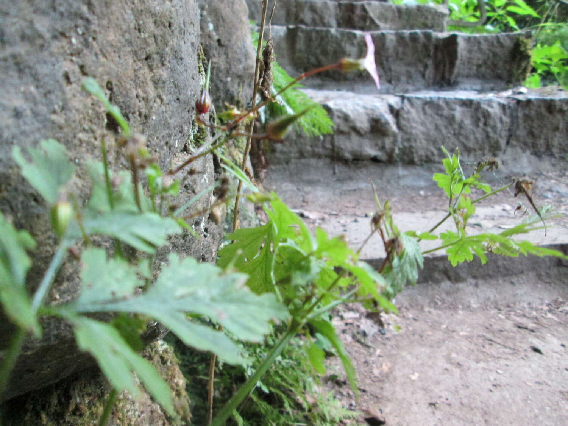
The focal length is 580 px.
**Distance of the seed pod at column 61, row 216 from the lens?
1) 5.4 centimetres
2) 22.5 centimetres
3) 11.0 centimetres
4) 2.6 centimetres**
3

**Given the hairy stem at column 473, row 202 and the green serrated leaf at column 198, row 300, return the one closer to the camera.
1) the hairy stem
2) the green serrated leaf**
2

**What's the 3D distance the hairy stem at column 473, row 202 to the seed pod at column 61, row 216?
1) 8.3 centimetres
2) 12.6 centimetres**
2

